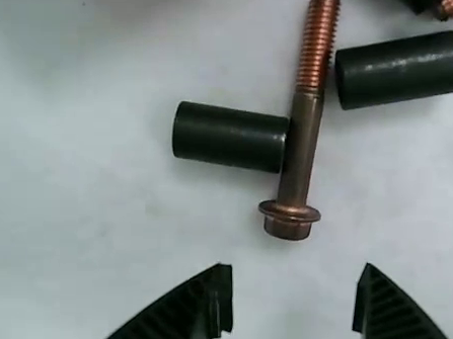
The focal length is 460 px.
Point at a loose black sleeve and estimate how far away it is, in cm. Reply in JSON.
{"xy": [230, 136], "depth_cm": 14.0}
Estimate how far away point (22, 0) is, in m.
0.15
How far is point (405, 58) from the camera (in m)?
0.13
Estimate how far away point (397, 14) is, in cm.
14.2
